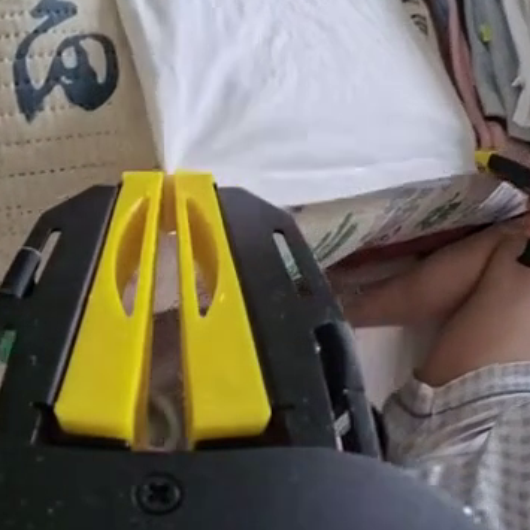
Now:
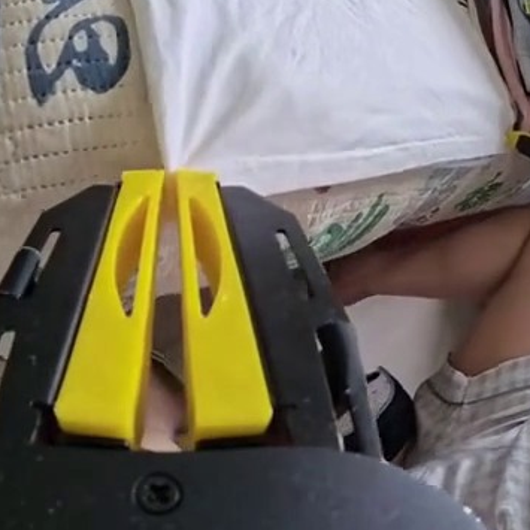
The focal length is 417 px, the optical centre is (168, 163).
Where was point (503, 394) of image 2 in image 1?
[470, 403]
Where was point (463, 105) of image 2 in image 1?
[426, 128]
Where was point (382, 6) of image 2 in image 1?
[350, 33]
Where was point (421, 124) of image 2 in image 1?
[387, 146]
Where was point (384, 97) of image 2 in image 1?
[353, 120]
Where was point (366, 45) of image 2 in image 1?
[336, 70]
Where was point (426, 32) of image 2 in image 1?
[390, 58]
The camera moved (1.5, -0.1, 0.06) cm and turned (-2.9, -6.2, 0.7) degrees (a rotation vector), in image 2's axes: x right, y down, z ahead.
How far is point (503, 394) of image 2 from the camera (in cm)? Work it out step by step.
Same point in image 1: (470, 403)
Lens distortion: too large to triangulate
Depth by eye ≈ 34.0 cm
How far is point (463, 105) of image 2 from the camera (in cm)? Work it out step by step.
Same point in image 1: (426, 128)
Lens distortion: too large to triangulate
Depth by eye ≈ 36.3 cm
